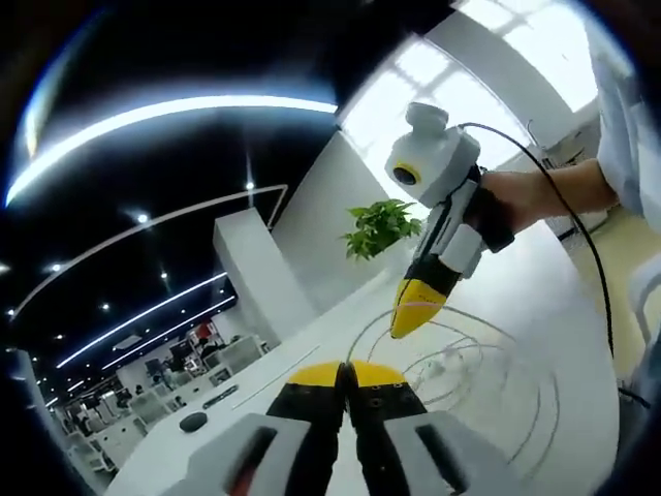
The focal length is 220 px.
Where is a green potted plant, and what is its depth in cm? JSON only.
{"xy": [382, 222], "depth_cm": 91.5}
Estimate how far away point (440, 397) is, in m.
0.133
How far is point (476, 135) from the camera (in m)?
1.663
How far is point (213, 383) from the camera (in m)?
1.746
